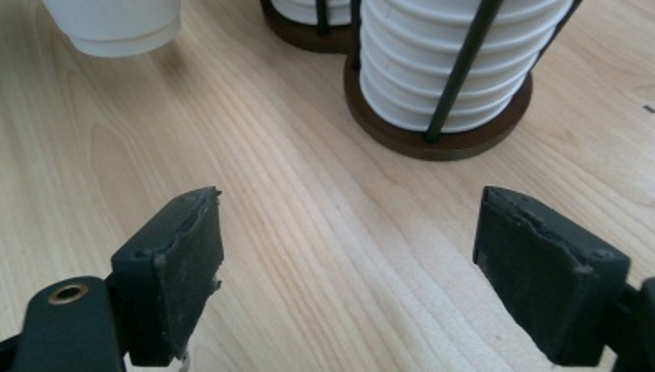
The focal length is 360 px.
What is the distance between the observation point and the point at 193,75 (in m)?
0.242

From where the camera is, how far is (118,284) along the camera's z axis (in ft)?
0.207

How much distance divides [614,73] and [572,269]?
21.5 cm

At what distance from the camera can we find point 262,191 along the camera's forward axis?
7.88 inches

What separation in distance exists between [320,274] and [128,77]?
0.630ft

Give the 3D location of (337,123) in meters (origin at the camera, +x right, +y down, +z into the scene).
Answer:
(0.006, -0.037, 0.216)

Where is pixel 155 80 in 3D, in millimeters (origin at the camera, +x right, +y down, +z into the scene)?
(-118, -72, 243)

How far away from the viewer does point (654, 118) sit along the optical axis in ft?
0.664

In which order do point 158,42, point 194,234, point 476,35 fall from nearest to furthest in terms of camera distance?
point 194,234 < point 476,35 < point 158,42

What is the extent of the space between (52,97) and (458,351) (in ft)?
0.966

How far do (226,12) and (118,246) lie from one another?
0.182 meters

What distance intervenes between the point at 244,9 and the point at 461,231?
218 mm

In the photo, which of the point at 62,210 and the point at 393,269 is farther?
the point at 62,210

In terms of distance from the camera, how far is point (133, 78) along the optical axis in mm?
245

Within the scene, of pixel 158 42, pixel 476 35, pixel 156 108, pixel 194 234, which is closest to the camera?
pixel 194 234

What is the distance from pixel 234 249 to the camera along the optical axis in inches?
7.35

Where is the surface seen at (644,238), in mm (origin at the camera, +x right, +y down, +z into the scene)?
(152, 25, 175)

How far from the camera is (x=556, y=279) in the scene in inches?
2.71

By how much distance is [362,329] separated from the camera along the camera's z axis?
0.166 metres

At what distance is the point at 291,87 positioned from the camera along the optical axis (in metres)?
0.231

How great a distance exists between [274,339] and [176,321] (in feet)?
0.354

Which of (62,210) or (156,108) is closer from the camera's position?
(62,210)

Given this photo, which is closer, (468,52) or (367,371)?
(468,52)
